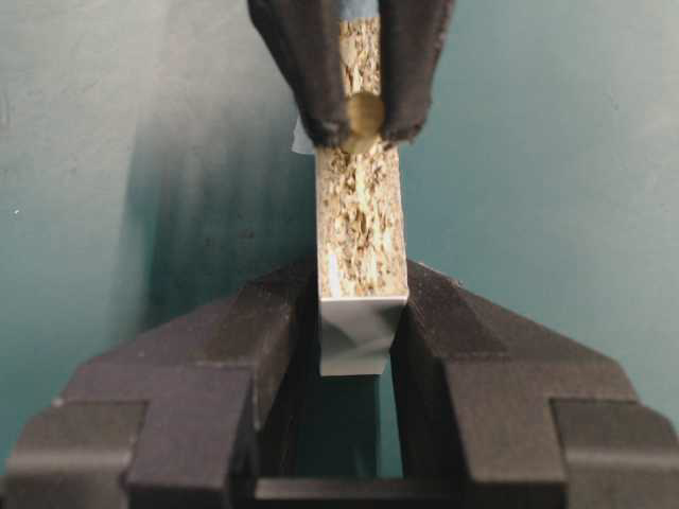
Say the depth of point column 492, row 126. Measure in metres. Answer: about 0.241 m
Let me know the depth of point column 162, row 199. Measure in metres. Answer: about 0.224 m
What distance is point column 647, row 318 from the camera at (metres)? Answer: about 0.213 m
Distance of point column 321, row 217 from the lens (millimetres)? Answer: about 144 mm
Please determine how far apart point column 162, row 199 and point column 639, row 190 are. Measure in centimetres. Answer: about 16.2 cm
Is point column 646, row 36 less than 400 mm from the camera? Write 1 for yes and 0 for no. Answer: 1
